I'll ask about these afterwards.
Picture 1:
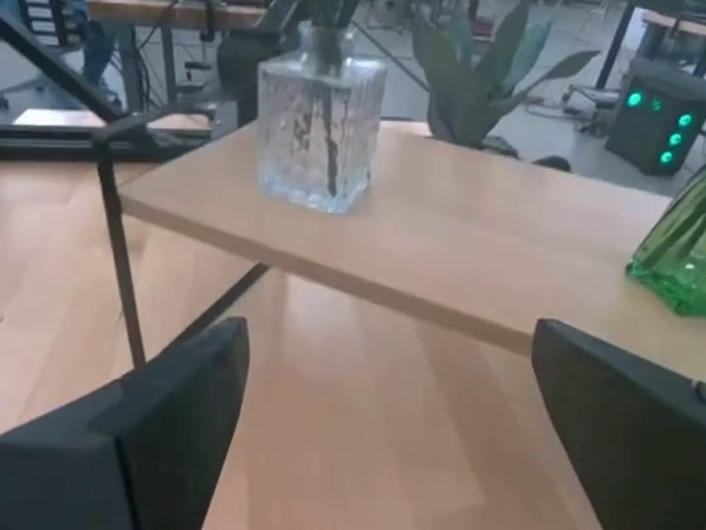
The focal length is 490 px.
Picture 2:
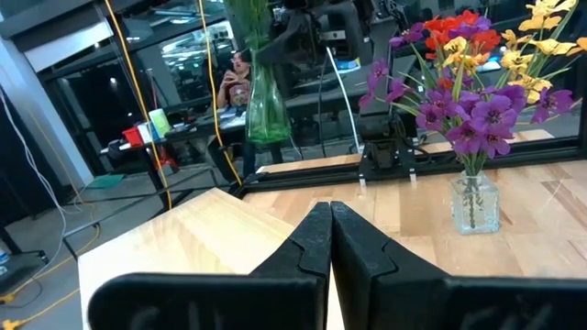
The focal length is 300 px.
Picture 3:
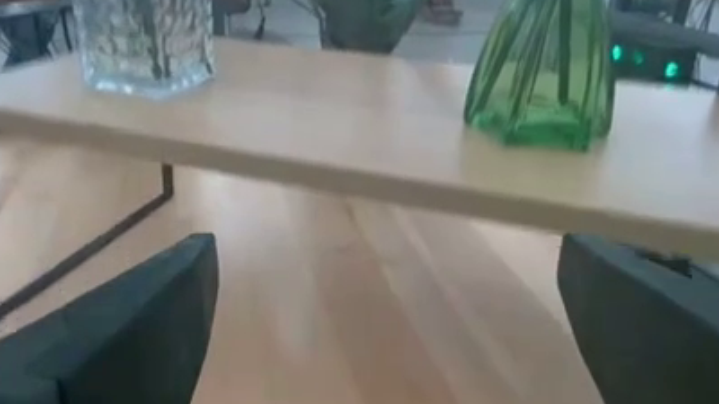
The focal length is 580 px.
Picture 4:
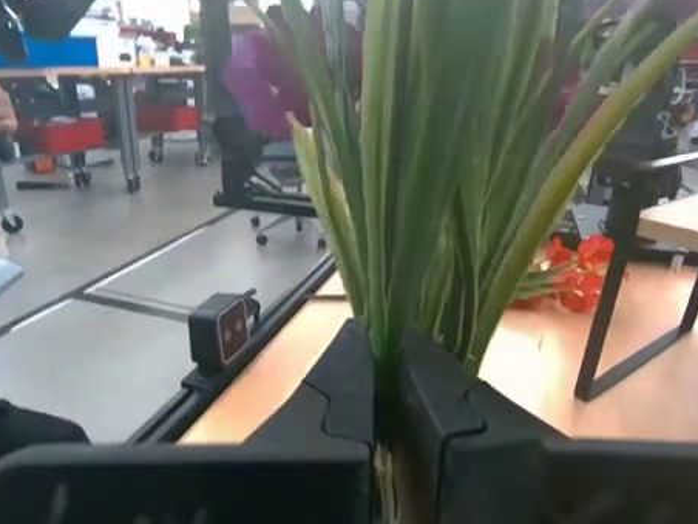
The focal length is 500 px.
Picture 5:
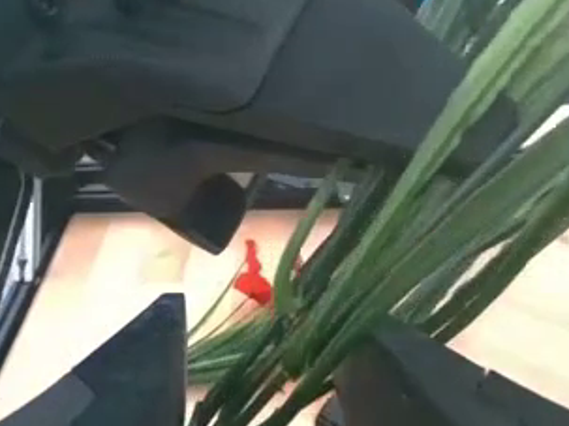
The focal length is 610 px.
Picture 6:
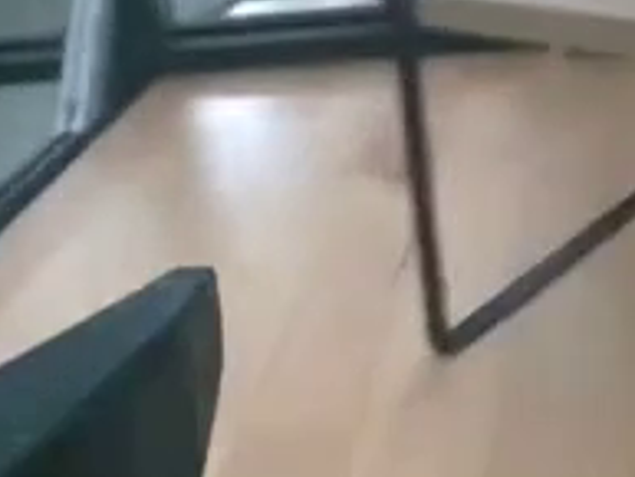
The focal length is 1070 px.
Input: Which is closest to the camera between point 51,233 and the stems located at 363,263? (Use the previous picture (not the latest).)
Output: The stems located at 363,263 is in front.
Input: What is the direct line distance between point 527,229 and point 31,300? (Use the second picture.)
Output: About 2.942 m, straight-line.
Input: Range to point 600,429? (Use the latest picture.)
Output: The camera is 0.367 m from point 600,429.
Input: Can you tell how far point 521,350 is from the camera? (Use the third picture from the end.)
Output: The camera is 0.455 m from point 521,350.
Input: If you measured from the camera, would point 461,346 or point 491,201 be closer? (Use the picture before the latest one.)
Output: Looks like point 491,201.
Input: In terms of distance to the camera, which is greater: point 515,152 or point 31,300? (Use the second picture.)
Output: That's point 31,300.
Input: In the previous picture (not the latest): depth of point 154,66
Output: Estimated at 0.100 m.
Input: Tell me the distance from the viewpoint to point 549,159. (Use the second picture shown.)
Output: I'd estimate 0.552 m.
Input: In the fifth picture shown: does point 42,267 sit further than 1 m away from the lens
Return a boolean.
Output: false
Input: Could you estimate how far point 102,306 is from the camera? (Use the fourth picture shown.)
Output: Around 2.156 m.
